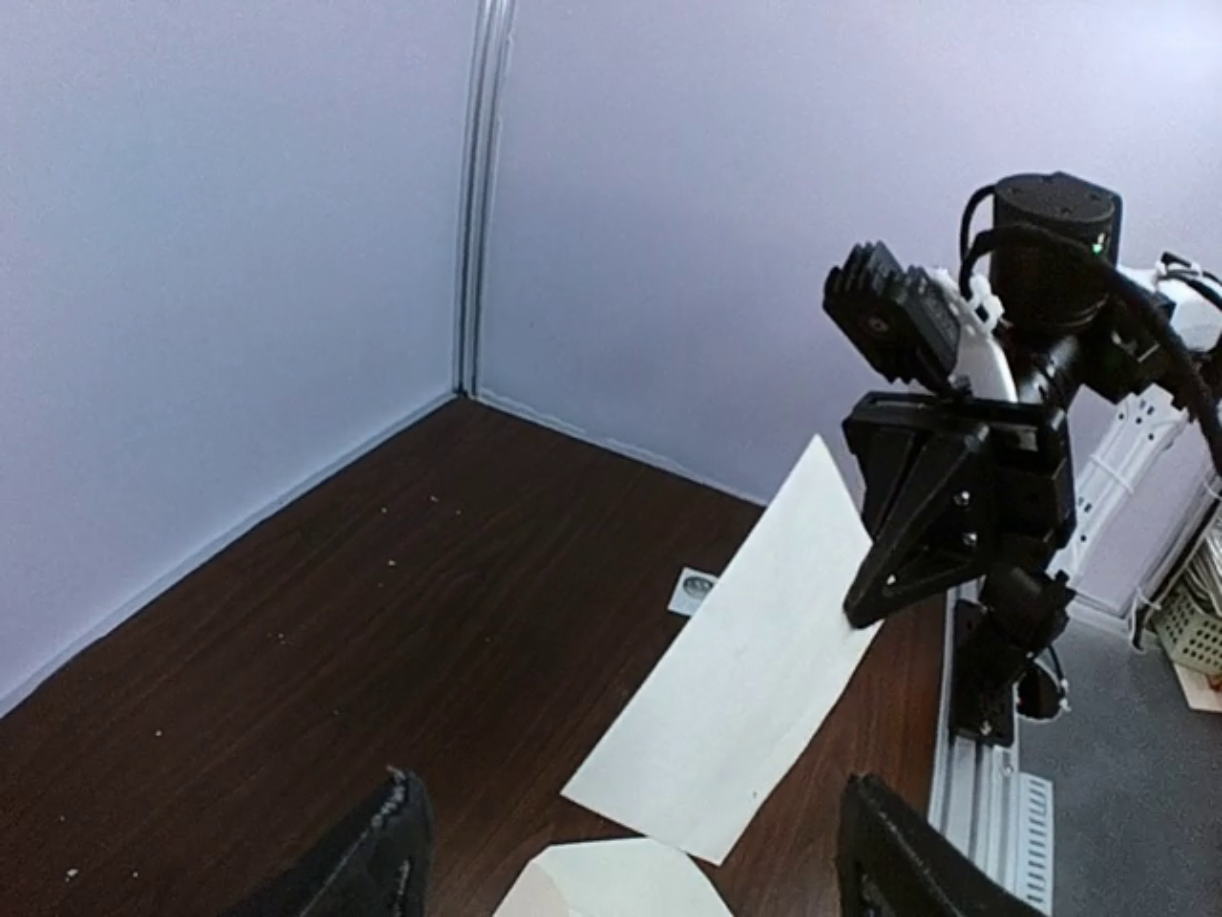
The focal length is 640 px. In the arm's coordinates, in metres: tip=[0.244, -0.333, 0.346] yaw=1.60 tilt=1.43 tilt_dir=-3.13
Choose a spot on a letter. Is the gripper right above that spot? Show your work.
Letter: at (755, 669)
Spot straight below the gripper: below the image
Error right in the image ≈ 0.045 m
Error up in the image ≈ 0.081 m
Image right, in the arm's axes = (cos(yaw), sin(yaw)) = (cos(1.60), sin(1.60)) = (-0.029, 1.000)
Image up, in the arm's axes = (-sin(yaw), cos(yaw)) = (-1.000, -0.029)
Move = error right × image right + error up × image up = 0.045 × (-0.029, 1.000) + 0.081 × (-1.000, -0.029) = (-0.082, 0.043) m
Goal = tip + move = (0.244, -0.333) + (-0.082, 0.043) = (0.162, -0.290) m
Length of the move = √((-0.082)² + 0.043²) = 0.093 m
Lined up (within 0.02 m)? 0.093 ≥ 0.02, so no
